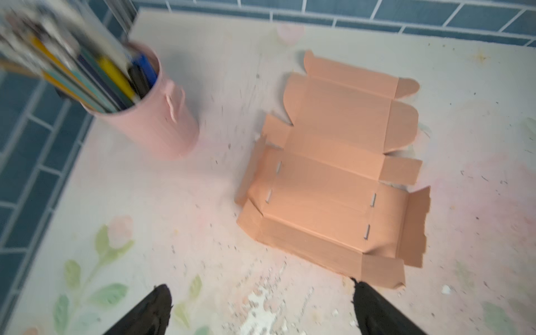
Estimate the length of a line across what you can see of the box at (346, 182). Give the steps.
Physical size ≈ 32.5 cm
Opposite edges: (317, 263), (386, 74)
Size in pixels = √((386 − 317)² + (263 − 74)²) = 201 px
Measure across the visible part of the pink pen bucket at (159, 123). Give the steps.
Physical size ≈ 9.3 cm
Opposite edges: (131, 139), (172, 80)
Size in pixels = √((172 − 131)² + (139 − 80)²) = 72 px
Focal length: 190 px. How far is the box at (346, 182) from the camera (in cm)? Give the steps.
Distance = focal length × physical size ÷ size in pixels = 190 × 32.5 ÷ 201 = 30.7 cm
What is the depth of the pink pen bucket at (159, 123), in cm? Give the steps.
Distance = focal length × physical size ÷ size in pixels = 190 × 9.3 ÷ 72 = 24.5 cm
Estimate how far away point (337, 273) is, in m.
0.26
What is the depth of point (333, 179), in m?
0.29
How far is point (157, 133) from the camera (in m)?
0.24
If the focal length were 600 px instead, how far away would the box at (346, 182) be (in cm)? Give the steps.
Distance = focal length × physical size ÷ size in pixels = 600 × 32.5 ÷ 201 = 97.0 cm
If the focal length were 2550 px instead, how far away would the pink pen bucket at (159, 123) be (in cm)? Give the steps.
Distance = focal length × physical size ÷ size in pixels = 2550 × 9.3 ÷ 72 = 329.4 cm
